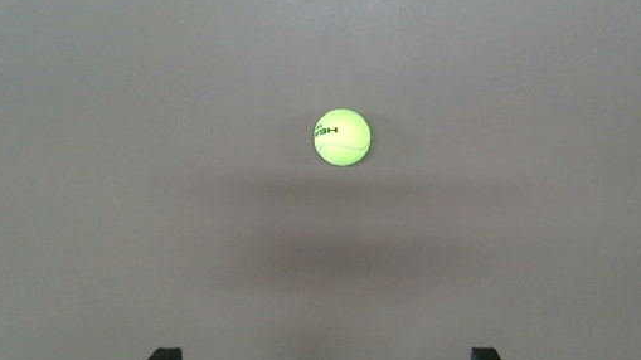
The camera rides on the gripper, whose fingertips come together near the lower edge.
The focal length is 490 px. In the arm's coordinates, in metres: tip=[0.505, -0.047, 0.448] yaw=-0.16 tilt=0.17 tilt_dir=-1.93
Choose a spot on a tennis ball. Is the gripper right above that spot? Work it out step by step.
Tennis ball: pixel (343, 135)
Where the gripper would land: (361, 138)
Offset right in the image ≈ -0.020 m
Offset up in the image ≈ 0.005 m
Image right, in the arm's axes = (cos(yaw), sin(yaw)) = (cos(-0.16), sin(-0.16)) = (0.987, -0.159)
Image up, in the arm's axes = (-sin(yaw), cos(yaw)) = (0.159, 0.987)
Move = offset right · image right + offset up · image up = -0.020 · (0.987, -0.159) + 0.005 · (0.159, 0.987) = (-0.019, 0.008) m
Target = tip + move = (0.505, -0.047) + (-0.019, 0.008) = (0.486, -0.039) m
Distance to move = √((-0.019)² + 0.008²) = 0.021 m
Lined up (within 0.02 m)? 0.021 ≥ 0.02, so no
